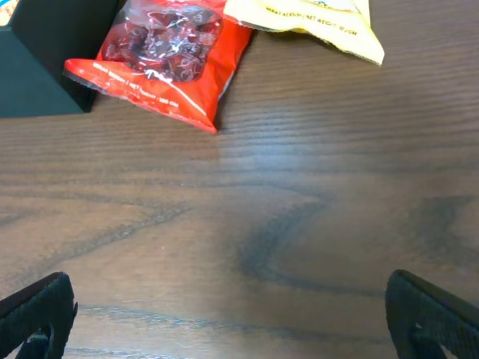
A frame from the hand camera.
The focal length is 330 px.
aligned with the yellow bag seen at (334, 19) within 40 millimeters?
Answer:
no
How far in front of the tool tip does the yellow bag seen at (334, 19) sit along the tool axis, ignoring sideways offset?
Answer:
That'd be 162 millimeters.
